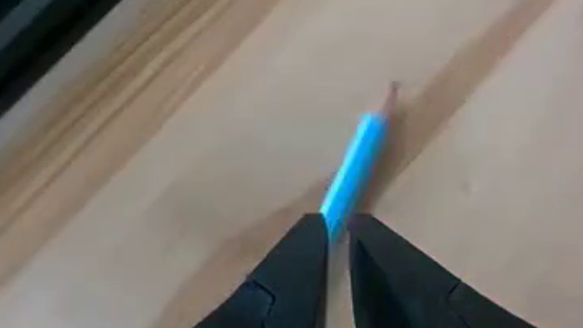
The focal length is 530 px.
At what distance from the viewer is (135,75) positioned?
0.15 meters

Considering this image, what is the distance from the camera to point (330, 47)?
150mm

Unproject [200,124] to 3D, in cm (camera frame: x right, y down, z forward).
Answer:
(-2.6, -1.1, 14.8)

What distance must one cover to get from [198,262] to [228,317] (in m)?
0.08

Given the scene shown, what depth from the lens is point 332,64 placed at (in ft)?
0.49

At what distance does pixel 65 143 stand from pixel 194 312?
0.06m

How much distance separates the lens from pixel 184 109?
14.9 centimetres

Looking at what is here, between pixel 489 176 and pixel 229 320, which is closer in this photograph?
pixel 229 320

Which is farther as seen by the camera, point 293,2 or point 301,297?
point 293,2

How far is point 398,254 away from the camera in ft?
0.28

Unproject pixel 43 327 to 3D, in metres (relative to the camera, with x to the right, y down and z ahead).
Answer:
(-0.066, 0.043, 0.140)

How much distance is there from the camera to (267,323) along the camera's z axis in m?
0.06

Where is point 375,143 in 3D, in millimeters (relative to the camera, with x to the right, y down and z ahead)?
(23, -6, 141)

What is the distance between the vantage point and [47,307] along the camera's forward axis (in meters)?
0.14

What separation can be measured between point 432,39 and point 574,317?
0.267 feet

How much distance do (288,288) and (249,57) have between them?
0.09 m

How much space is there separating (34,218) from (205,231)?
4.8cm

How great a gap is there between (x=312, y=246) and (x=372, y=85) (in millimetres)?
70

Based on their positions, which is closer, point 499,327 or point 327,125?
point 499,327

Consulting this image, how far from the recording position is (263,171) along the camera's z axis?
144mm

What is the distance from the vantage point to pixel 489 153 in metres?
0.14
